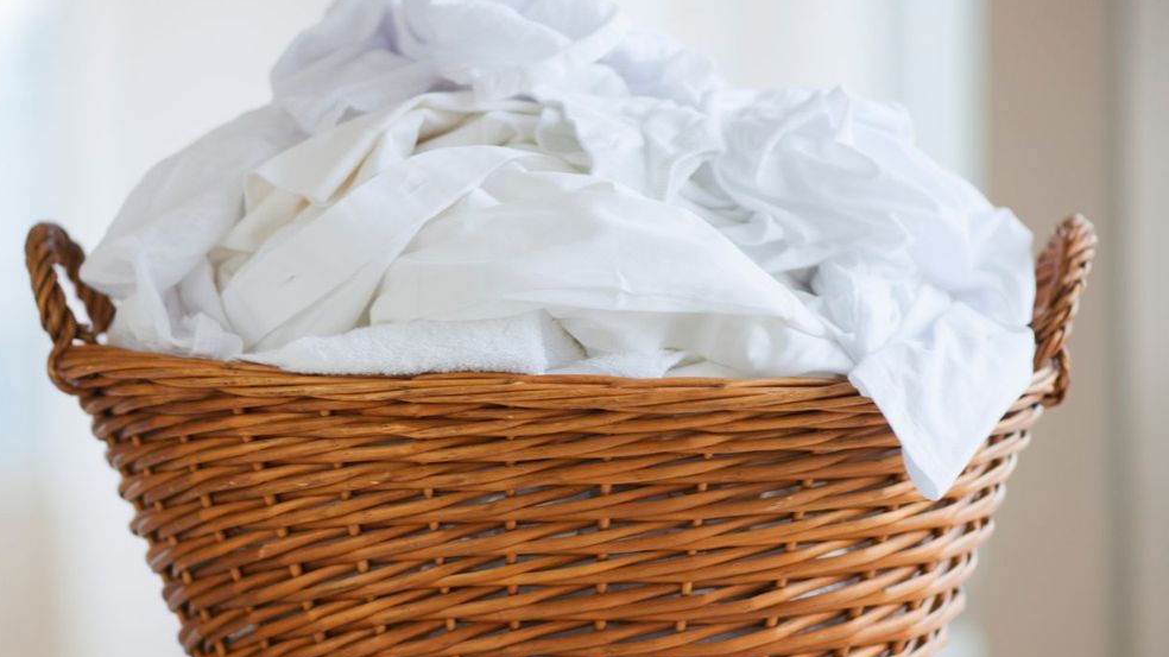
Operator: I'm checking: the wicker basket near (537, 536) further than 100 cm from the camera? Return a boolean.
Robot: false
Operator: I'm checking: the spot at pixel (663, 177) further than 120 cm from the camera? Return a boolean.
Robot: false
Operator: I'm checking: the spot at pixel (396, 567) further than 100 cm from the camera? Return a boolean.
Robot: false
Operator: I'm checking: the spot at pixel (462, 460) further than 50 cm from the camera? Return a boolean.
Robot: true
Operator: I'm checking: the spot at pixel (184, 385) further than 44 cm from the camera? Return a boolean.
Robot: true
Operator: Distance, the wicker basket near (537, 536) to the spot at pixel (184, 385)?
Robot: ~21.6 cm
